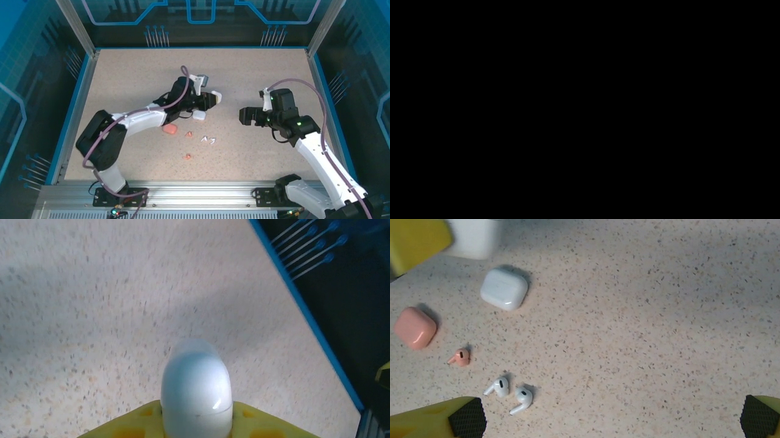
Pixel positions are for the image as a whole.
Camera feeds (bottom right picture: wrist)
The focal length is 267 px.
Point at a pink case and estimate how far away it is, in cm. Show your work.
Pixel: (415, 327)
Endpoints: (405, 343), (424, 313)
Apparent span = √((424 - 405)² + (343 - 313)²) = 36 px
Physical span ≈ 4.4 cm
Depth = focal length · physical span / apparent span = 267 · 4.4 / 36 = 32.6 cm
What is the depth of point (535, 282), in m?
0.324
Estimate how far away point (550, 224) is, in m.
0.338
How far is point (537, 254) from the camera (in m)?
0.332
